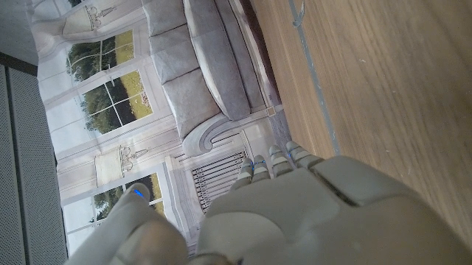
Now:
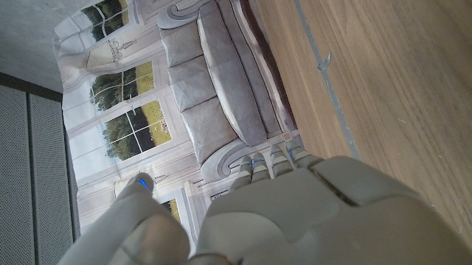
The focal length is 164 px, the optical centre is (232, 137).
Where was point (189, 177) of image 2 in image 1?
[170, 151]
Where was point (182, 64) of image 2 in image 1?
[164, 33]
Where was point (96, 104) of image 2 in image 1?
[73, 74]
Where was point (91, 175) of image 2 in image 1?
[70, 148]
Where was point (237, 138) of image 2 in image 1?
[219, 113]
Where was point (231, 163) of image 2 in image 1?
[213, 137]
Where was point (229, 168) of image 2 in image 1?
[211, 143]
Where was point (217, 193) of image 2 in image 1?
[199, 167]
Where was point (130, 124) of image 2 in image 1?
[109, 95]
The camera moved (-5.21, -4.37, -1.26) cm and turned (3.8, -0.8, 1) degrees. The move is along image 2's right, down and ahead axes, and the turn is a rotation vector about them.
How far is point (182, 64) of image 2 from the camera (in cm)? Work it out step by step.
Match in image 1: (164, 33)
Lens distortion: small, but non-square pixels can throw off triangulation
Depth: about 64.4 cm
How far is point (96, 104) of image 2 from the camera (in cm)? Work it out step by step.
Match in image 1: (73, 74)
Lens distortion: small, but non-square pixels can throw off triangulation
Depth: about 64.5 cm
